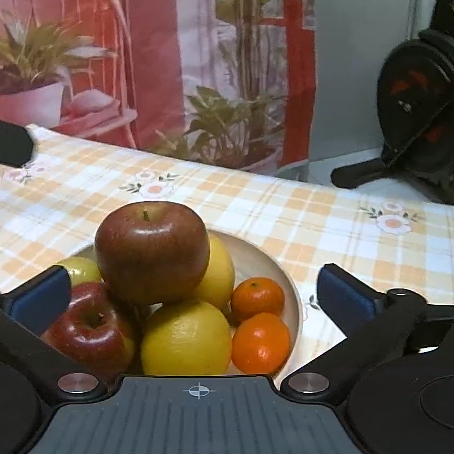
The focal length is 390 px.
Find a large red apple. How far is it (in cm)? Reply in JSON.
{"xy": [152, 248], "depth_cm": 20.1}
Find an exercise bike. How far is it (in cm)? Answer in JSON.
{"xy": [435, 78], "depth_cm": 101.0}
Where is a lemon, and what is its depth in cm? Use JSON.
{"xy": [187, 338], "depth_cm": 20.1}
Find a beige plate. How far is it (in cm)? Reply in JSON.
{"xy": [251, 260], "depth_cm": 30.4}
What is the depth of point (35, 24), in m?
0.64
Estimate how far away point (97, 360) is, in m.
0.20
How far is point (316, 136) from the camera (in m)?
1.46
